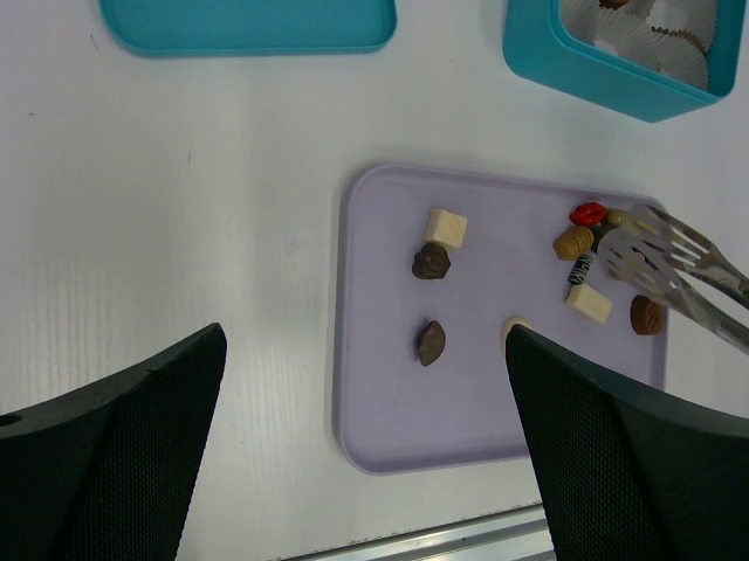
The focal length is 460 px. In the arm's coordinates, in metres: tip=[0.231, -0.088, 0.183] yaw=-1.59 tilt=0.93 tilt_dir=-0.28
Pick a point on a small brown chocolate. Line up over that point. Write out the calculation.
Small brown chocolate: at (430, 344)
Where the gripper would land: (285, 313)
Gap right in the image ≈ 0.101 m
Gap up in the image ≈ -0.023 m
Image right, in the arm's axes = (cos(yaw), sin(yaw)) = (cos(-1.59), sin(-1.59)) = (-0.019, -1.000)
Image up, in the arm's axes = (-sin(yaw), cos(yaw)) = (1.000, -0.019)
Move = gap right × image right + gap up × image up = 0.101 × (-0.019, -1.000) + (-0.023) × (1.000, -0.019) = (-0.025, -0.101) m
Target = tip + move = (0.231, -0.088) + (-0.025, -0.101) = (0.206, -0.189) m
Length of the move = √((-0.025)² + (-0.101)²) = 0.104 m
Lined up before the move (within 0.02 m)? 0.104 ≥ 0.02, so no
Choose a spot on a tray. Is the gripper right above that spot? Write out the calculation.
Tray: at (406, 415)
Where the gripper would land: (285, 313)
Gap right in the image ≈ 0.089 m
Gap up in the image ≈ -0.076 m
Image right, in the arm's axes = (cos(yaw), sin(yaw)) = (cos(-1.59), sin(-1.59)) = (-0.019, -1.000)
Image up, in the arm's axes = (-sin(yaw), cos(yaw)) = (1.000, -0.019)
Move = gap right × image right + gap up × image up = 0.089 × (-0.019, -1.000) + (-0.076) × (1.000, -0.019) = (-0.078, -0.088) m
Target = tip + move = (0.231, -0.088) + (-0.078, -0.088) = (0.153, -0.176) m
Length of the move = √((-0.078)² + (-0.088)²) = 0.118 m
Lined up (within 0.02 m)? 0.118 ≥ 0.02, so no
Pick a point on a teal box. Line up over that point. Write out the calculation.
Teal box: at (542, 53)
Where the gripper would land: (285, 313)
Gap right in the image ≈ 0.178 m
Gap up in the image ≈ 0.188 m
Image right, in the arm's axes = (cos(yaw), sin(yaw)) = (cos(-1.59), sin(-1.59)) = (-0.019, -1.000)
Image up, in the arm's axes = (-sin(yaw), cos(yaw)) = (1.000, -0.019)
Move = gap right × image right + gap up × image up = 0.178 × (-0.019, -1.000) + 0.188 × (1.000, -0.019) = (0.185, -0.182) m
Target = tip + move = (0.231, -0.088) + (0.185, -0.182) = (0.416, -0.270) m
Length of the move = √(0.185² + (-0.182)²) = 0.260 m
Lined up before the move (within 0.02 m)? 0.260 ≥ 0.02, so no
